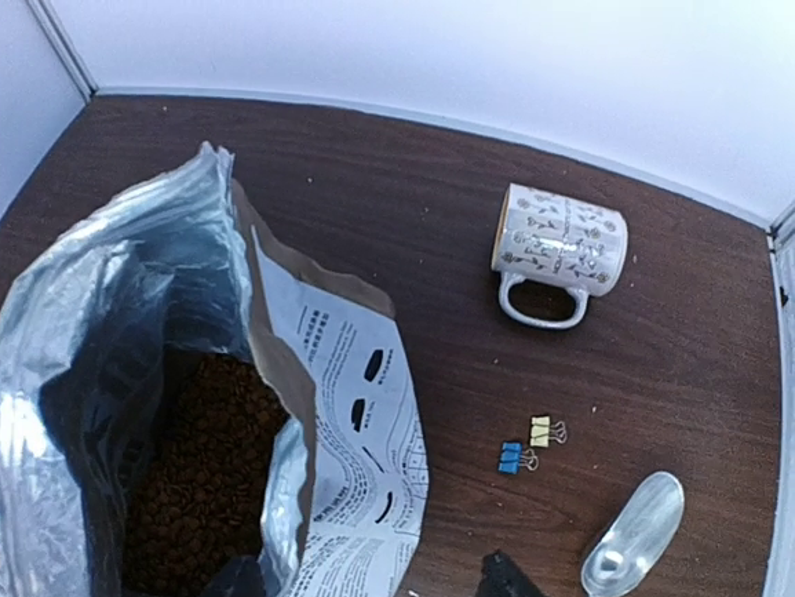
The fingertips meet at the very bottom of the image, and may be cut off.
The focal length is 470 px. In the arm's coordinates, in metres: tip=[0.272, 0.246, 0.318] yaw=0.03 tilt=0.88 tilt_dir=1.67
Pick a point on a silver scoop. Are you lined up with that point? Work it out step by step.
Silver scoop: at (644, 530)
Where the gripper would land, going straight down: (396, 555)
Offset right in the picture ≈ 0.200 m
Offset up in the picture ≈ -0.006 m, ignoring height (the point only appears above the landing spot because of the viewpoint)
Picture right, in the arm's axes = (cos(yaw), sin(yaw)) = (cos(0.03), sin(0.03)) = (1.000, 0.030)
Picture up, in the arm's axes = (-sin(yaw), cos(yaw)) = (-0.030, 1.000)
Move = offset right × picture right + offset up × picture up = 0.200 × (1.000, 0.030) + (-0.006) × (-0.030, 1.000) = (0.200, 0.000) m
Target = tip + move = (0.272, 0.246) + (0.200, 0.000) = (0.472, 0.246) m
Length of the move = √(0.200² + 0.000²) = 0.200 m
Lined up (within 0.02 m)? 0.200 ≥ 0.02, so no
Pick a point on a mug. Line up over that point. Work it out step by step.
Mug: at (564, 241)
Where the gripper would land, going straight down: (396, 555)
Offset right in the picture ≈ 0.159 m
Offset up in the picture ≈ 0.243 m
Picture right, in the arm's axes = (cos(yaw), sin(yaw)) = (cos(0.03), sin(0.03)) = (1.000, 0.030)
Picture up, in the arm's axes = (-sin(yaw), cos(yaw)) = (-0.030, 1.000)
Move = offset right × picture right + offset up × picture up = 0.159 × (1.000, 0.030) + 0.243 × (-0.030, 1.000) = (0.152, 0.248) m
Target = tip + move = (0.272, 0.246) + (0.152, 0.248) = (0.424, 0.494) m
Length of the move = √(0.152² + 0.248²) = 0.291 m
Lined up to begin with (within 0.02 m)? 0.291 ≥ 0.02, so no
